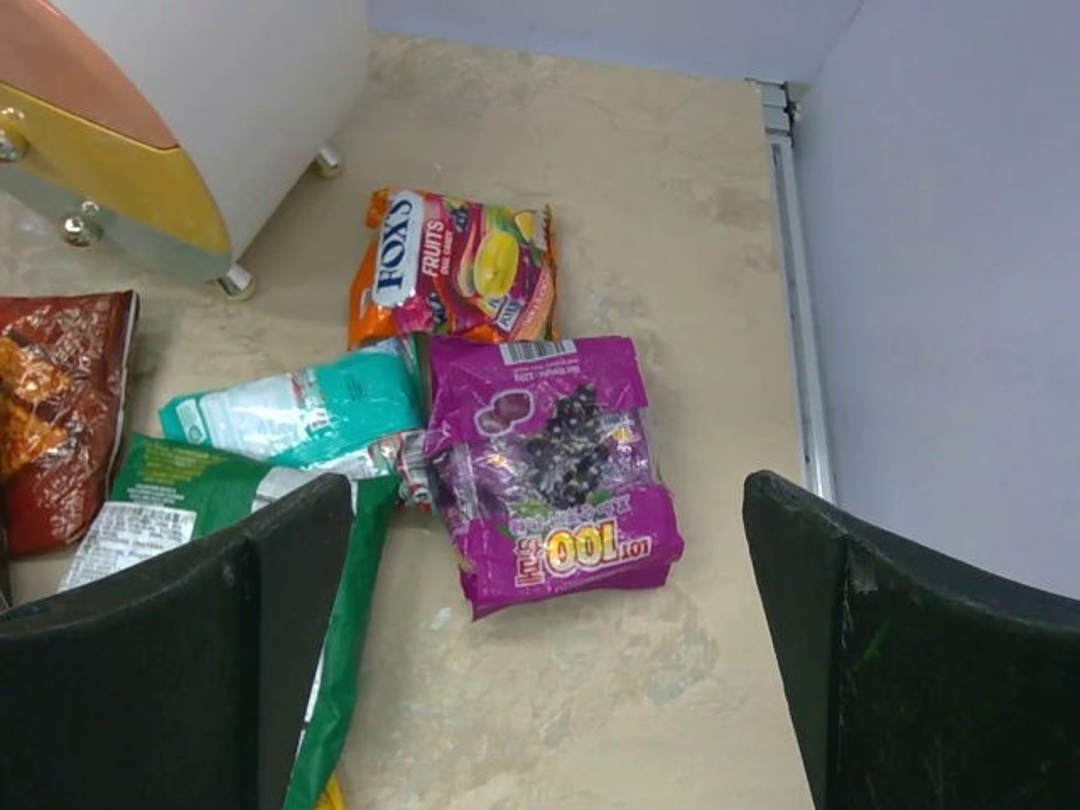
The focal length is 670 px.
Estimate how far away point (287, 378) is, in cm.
42.6
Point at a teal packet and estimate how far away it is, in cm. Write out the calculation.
Position in the image: (346, 417)
Edges: (195, 445), (424, 423)
Span in pixels = √((424 − 195)² + (445 − 423)²) = 230 px
Physical span ≈ 14.4 cm
Distance = focal length × physical span ÷ span in pixels = 670 × 14.4 ÷ 230 = 41.9 cm
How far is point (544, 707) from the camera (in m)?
0.40
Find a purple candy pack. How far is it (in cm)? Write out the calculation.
Position in the image: (557, 507)
Edges: (515, 342), (577, 590)
Span in pixels = √((577 − 515)² + (590 − 342)²) = 256 px
Physical span ≈ 15.7 cm
Distance = focal length × physical span ÷ span in pixels = 670 × 15.7 ÷ 256 = 41.1 cm
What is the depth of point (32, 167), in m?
0.37
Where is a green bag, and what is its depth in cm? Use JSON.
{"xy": [178, 493], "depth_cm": 37.6}
